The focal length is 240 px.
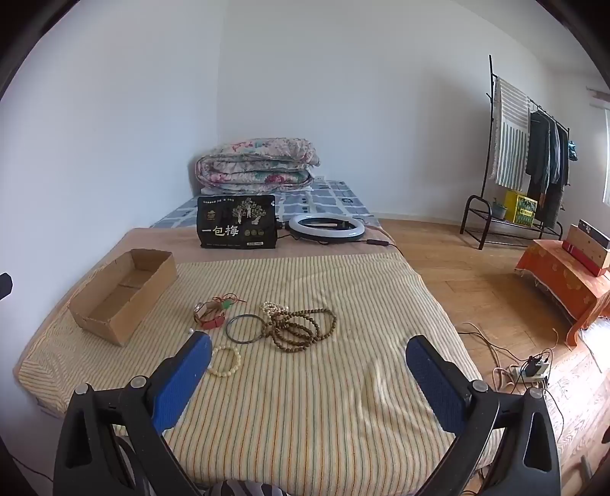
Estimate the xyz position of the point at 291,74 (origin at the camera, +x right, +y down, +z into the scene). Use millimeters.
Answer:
(-114, -1459, 1356)

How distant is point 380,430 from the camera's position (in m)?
0.234

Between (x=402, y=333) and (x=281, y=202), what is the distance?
937mm

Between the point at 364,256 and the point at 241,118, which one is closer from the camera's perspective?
the point at 364,256

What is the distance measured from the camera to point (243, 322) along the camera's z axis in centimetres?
40.5

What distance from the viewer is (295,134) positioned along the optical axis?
1609mm

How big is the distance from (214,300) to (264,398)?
0.801 feet

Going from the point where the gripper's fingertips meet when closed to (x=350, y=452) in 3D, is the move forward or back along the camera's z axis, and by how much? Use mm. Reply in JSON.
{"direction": "forward", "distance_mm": 82}

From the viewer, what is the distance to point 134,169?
0.731 metres

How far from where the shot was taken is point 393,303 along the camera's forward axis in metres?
0.459

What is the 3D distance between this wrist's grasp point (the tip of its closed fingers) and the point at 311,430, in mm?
202

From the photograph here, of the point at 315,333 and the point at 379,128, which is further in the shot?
the point at 379,128

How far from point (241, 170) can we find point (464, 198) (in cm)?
199.4

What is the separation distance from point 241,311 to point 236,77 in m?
1.846

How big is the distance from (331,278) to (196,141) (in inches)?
53.24

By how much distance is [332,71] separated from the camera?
1348mm

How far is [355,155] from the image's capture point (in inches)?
66.94

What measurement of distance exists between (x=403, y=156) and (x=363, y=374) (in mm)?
1886

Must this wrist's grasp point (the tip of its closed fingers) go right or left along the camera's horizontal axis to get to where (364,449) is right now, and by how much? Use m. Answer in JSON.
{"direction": "right", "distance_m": 0.070}

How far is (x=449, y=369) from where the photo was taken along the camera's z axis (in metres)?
0.070

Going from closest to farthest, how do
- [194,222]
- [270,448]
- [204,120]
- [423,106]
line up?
[270,448] → [194,222] → [204,120] → [423,106]

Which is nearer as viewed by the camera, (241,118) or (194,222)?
(194,222)

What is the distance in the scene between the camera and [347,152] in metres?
1.686

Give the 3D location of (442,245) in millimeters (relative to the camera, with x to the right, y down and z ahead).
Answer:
(1012, -143, 1532)

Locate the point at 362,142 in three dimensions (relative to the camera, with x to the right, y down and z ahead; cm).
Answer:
(44.6, -97.4, 164.3)

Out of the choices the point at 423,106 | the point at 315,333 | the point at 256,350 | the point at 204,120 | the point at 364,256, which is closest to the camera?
the point at 256,350

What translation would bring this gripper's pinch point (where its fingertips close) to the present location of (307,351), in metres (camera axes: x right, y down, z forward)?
(0.002, 0.101, 0.227)
